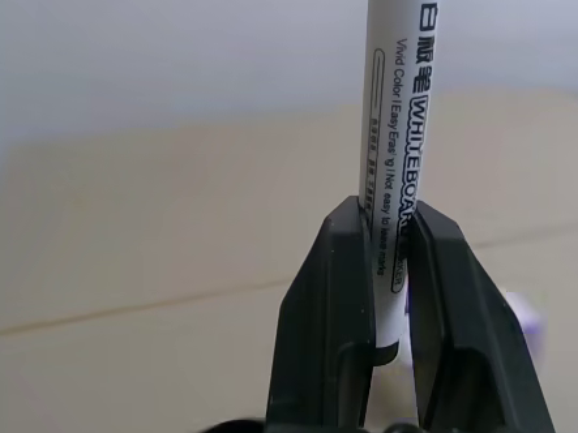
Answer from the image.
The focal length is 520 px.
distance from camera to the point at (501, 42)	113.2 cm
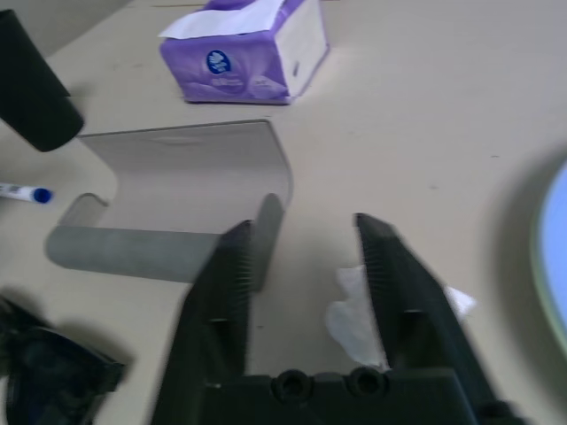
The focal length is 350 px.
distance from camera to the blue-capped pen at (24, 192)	31.1 cm
